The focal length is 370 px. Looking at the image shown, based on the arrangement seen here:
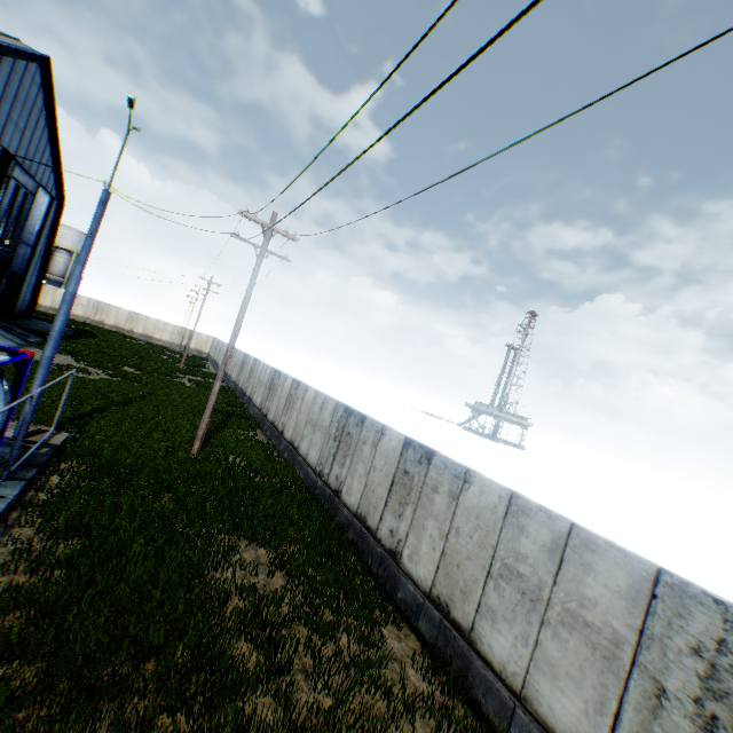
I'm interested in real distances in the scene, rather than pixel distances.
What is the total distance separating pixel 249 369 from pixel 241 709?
26.7 m

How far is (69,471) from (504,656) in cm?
1109

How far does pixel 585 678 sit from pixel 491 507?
2.73 m

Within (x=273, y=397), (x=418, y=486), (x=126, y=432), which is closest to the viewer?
(x=418, y=486)

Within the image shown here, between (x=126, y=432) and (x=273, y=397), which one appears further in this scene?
(x=273, y=397)

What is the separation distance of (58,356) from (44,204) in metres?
14.0

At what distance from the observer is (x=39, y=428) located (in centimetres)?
1184

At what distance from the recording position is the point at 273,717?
4.88 meters

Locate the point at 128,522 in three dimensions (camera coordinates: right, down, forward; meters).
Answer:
(-5.56, 3.66, 8.58)

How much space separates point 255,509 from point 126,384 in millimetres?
15218

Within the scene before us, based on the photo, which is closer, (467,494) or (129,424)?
(467,494)

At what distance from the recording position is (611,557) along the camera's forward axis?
17.8 ft

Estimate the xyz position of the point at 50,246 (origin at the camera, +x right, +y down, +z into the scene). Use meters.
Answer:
(-28.33, -10.75, 32.91)

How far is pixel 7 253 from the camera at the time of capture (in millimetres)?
25688

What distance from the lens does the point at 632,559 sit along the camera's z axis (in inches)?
205

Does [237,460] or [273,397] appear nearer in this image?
[237,460]

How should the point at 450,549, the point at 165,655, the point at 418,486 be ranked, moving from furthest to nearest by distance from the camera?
the point at 418,486, the point at 450,549, the point at 165,655

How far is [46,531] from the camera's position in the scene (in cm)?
721

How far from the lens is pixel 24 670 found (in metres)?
4.44

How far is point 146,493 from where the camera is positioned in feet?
34.0

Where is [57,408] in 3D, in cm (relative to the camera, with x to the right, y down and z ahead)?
(-1171, 159, 1390)

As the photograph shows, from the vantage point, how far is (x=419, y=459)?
954 cm

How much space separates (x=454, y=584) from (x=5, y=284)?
117 feet
